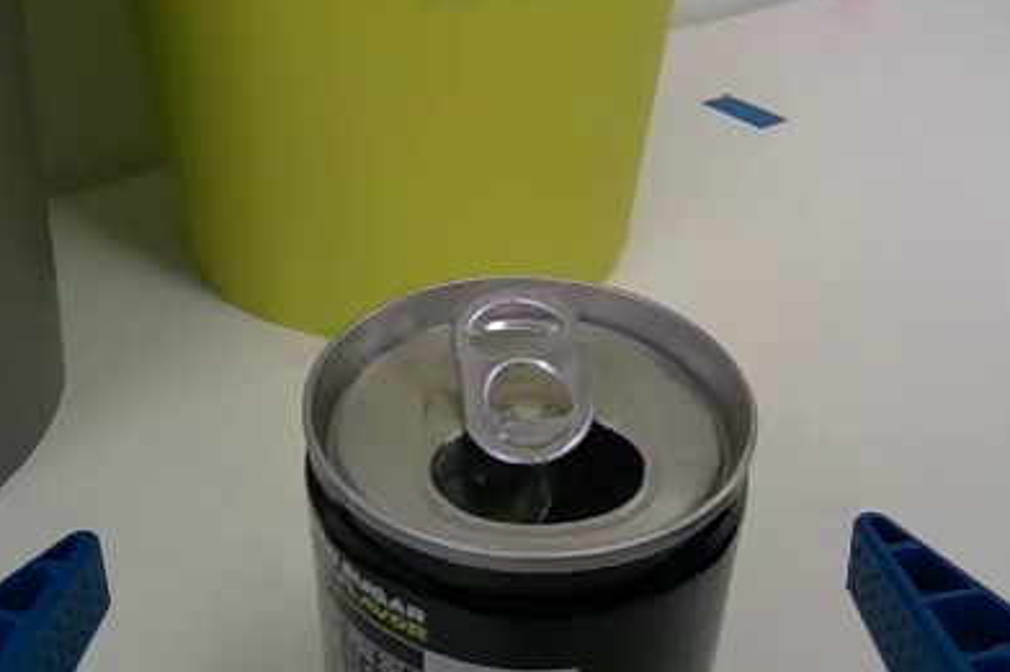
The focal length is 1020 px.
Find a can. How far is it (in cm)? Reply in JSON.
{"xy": [526, 554], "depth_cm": 9.7}
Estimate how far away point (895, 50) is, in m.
0.554
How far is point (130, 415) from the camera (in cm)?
27.9
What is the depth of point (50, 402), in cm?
27.3
